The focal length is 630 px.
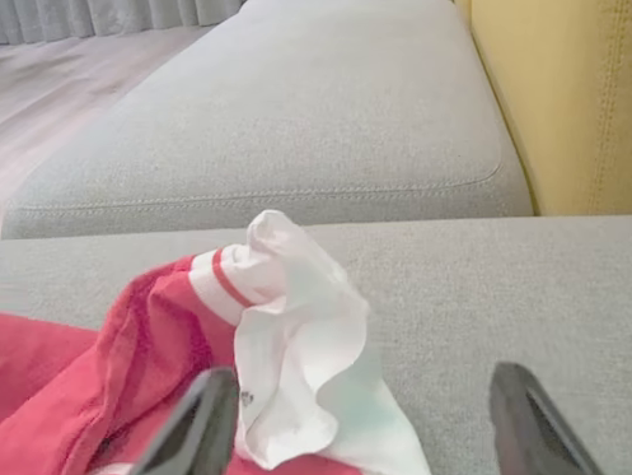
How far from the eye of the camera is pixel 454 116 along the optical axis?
0.72 meters

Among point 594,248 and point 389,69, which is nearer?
point 594,248

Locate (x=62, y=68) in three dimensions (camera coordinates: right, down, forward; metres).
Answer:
(-1.197, -0.788, 3.190)

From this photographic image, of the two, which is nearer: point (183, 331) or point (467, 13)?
point (183, 331)

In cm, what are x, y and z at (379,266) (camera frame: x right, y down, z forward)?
(3.8, 1.8, 37.8)

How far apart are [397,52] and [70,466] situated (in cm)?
84.6

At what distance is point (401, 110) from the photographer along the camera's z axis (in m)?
0.73

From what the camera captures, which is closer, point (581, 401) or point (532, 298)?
point (581, 401)

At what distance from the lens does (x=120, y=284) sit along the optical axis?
15.40 inches

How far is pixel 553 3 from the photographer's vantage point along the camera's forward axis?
1.995 feet

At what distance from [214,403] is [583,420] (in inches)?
7.70

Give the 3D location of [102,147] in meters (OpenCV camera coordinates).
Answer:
(-0.237, -0.098, 0.735)

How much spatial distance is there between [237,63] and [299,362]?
0.83 meters

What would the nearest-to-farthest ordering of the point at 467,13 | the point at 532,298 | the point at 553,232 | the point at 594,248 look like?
the point at 532,298
the point at 594,248
the point at 553,232
the point at 467,13

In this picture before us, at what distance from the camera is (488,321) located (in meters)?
0.31

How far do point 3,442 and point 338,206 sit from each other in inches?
17.07

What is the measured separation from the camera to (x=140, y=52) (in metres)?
3.34

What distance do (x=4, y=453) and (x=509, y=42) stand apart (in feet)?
2.66

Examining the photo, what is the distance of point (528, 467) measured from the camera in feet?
0.26

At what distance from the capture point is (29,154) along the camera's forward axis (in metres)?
2.01

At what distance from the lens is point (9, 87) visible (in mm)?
2938

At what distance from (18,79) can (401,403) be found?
3.23 metres

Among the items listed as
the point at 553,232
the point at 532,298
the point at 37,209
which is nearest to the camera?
the point at 532,298
